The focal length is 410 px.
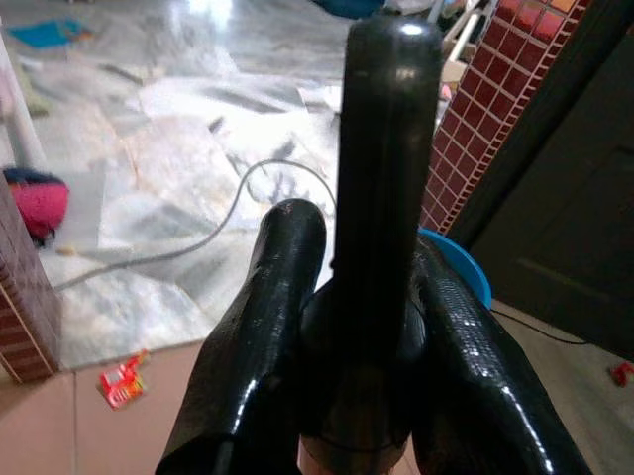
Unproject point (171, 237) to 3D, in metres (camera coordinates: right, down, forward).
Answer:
(-0.385, 0.001, 1.054)

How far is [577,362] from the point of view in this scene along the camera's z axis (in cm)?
103.7

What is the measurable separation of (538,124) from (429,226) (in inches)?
13.27

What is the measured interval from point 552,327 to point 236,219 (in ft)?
3.04

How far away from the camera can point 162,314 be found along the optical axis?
2.930ft

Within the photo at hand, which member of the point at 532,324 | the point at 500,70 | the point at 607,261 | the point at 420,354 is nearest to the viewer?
the point at 420,354

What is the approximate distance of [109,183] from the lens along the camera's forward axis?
114.5cm

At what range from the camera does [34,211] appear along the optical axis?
3.062 feet

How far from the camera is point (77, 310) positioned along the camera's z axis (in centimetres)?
85.6

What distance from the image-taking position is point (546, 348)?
1049mm

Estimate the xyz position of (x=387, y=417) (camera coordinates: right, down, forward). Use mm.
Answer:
(11, 29, 65)

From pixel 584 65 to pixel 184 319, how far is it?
3.038 feet

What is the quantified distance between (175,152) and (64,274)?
1.792ft

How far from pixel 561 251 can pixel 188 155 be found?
1103 millimetres

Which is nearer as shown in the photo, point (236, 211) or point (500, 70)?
point (500, 70)

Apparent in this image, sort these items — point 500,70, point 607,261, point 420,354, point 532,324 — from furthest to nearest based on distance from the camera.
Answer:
point 532,324
point 607,261
point 500,70
point 420,354

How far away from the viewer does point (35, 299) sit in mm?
681

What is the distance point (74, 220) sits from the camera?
1.02 m

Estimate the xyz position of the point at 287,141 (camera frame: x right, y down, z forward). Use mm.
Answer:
(-119, -354, 1499)

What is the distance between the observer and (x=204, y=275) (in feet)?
3.25

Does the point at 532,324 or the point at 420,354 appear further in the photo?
the point at 532,324

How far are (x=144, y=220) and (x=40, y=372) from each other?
45.3 cm

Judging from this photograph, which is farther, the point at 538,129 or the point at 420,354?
the point at 538,129
